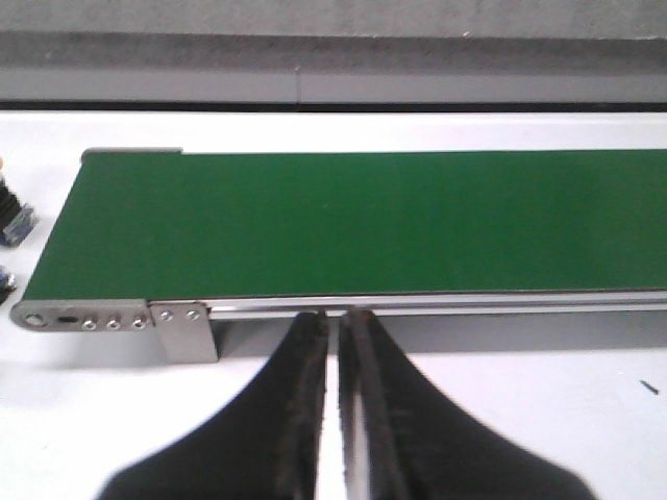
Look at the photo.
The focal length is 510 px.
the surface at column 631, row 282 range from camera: 33.5 cm
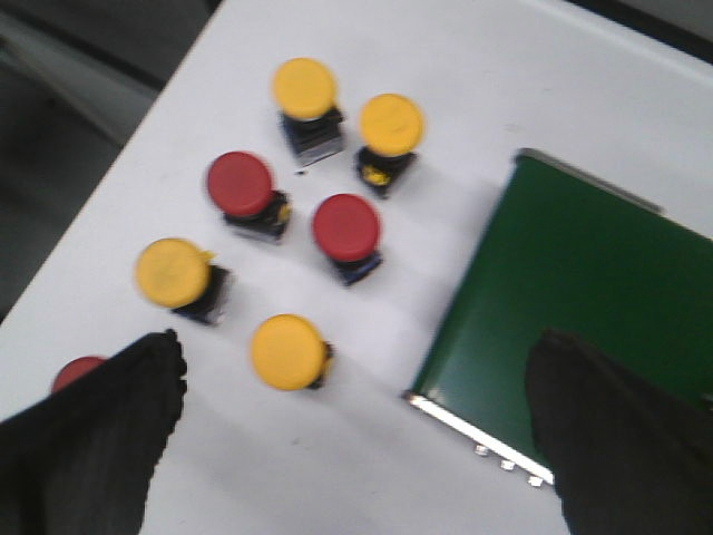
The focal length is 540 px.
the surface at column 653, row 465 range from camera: 7.3 cm
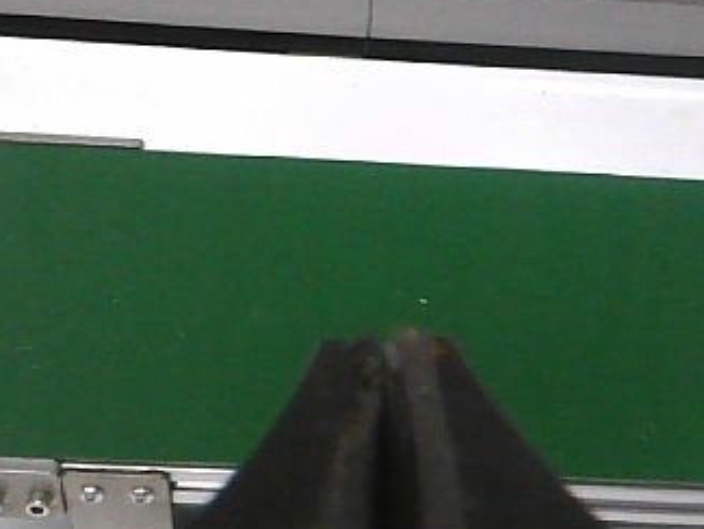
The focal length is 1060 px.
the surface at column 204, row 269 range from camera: 40.5 cm
